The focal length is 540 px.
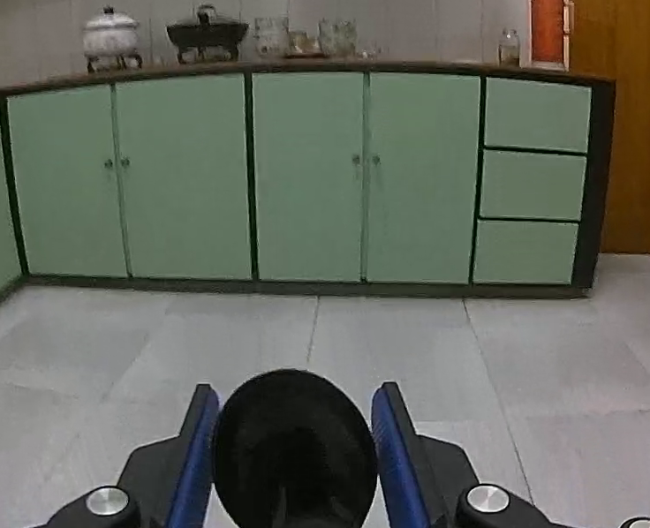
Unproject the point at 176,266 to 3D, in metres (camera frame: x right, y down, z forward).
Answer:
(-0.520, 0.008, 1.849)

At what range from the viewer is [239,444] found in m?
0.111

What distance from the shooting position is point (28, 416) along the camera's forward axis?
114.9 cm

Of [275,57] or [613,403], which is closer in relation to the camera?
[613,403]

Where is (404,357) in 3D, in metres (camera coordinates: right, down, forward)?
(0.219, 0.257, 1.474)

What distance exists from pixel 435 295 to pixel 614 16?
1456mm

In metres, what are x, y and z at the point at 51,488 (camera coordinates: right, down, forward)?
(-0.551, 0.462, 0.934)

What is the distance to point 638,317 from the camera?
1666 millimetres

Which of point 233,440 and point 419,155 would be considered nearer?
point 233,440

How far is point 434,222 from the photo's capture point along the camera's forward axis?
173.3cm

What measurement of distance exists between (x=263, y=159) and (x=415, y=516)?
1666 millimetres

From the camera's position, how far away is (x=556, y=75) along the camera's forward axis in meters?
1.527

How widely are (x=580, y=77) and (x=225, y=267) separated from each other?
1350mm

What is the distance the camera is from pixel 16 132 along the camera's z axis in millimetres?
1698

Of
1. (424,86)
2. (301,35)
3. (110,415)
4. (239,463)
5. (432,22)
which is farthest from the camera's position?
(432,22)

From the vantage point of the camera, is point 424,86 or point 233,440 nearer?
point 233,440

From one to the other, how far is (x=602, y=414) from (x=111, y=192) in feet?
5.454

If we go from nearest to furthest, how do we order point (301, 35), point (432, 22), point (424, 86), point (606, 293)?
point (424, 86) → point (301, 35) → point (606, 293) → point (432, 22)

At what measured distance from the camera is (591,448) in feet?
3.514

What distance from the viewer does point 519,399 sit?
4.154ft

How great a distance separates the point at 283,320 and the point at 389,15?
1.271 m

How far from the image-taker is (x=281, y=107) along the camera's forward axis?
5.345ft

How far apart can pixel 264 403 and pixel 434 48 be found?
2.160 meters
